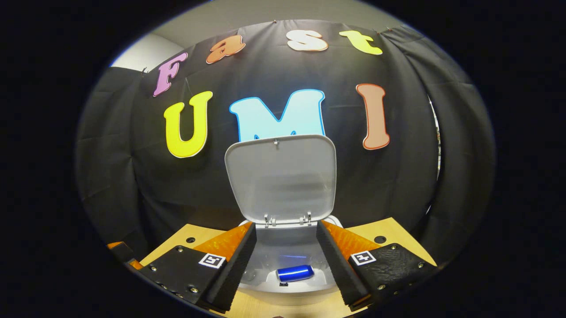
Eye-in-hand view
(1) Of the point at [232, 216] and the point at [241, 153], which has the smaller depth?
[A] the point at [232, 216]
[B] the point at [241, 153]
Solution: B
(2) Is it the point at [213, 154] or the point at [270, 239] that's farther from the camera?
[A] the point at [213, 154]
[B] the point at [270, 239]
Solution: A
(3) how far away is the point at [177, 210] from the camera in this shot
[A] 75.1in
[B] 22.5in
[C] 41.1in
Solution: B
